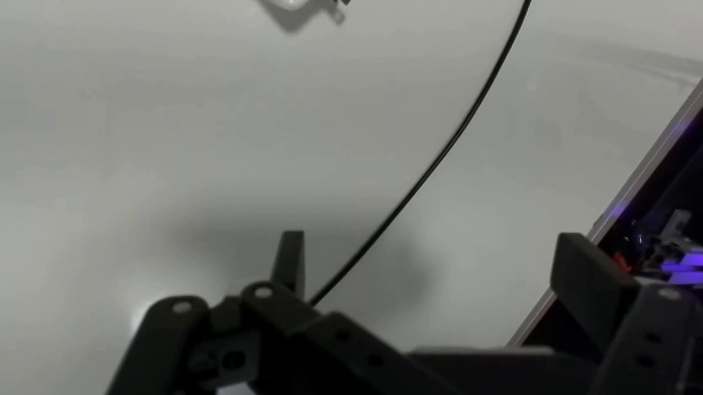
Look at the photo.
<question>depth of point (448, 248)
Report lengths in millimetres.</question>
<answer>384 millimetres.</answer>
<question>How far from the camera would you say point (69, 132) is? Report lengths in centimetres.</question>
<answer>21.9 centimetres.</answer>
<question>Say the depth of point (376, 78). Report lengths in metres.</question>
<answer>0.283 metres.</answer>
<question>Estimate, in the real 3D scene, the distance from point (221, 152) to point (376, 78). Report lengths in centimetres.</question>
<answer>10.4 centimetres.</answer>
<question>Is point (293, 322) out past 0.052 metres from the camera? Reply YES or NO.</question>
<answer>YES.</answer>
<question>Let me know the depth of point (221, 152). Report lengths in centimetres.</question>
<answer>25.8 centimetres.</answer>
